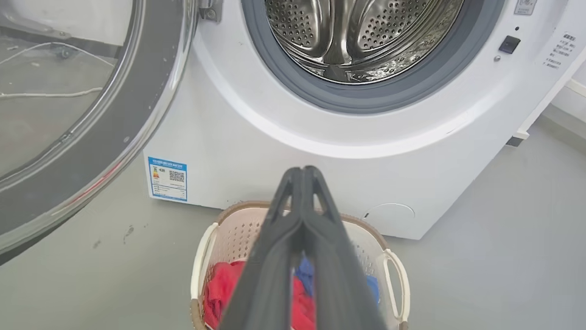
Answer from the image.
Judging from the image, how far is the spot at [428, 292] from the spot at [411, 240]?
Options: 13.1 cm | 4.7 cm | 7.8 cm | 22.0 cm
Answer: 13.1 cm
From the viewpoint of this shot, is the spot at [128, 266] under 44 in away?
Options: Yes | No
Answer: Yes
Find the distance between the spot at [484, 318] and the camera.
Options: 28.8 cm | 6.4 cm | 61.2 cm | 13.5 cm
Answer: 61.2 cm
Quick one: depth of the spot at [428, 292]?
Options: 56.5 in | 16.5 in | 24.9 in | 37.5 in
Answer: 24.9 in
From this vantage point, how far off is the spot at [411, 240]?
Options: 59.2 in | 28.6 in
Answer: 28.6 in
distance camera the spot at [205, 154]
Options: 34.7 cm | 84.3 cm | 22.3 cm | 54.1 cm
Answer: 54.1 cm
